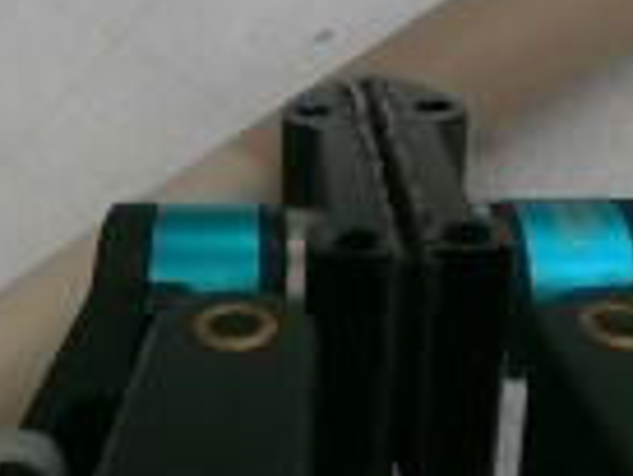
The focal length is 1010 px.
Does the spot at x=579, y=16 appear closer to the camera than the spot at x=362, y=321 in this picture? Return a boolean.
false
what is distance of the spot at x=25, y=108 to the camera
13.7 cm
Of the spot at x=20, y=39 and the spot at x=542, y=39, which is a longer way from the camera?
the spot at x=20, y=39
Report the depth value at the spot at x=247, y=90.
13.4 cm
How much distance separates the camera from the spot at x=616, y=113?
12.6 cm
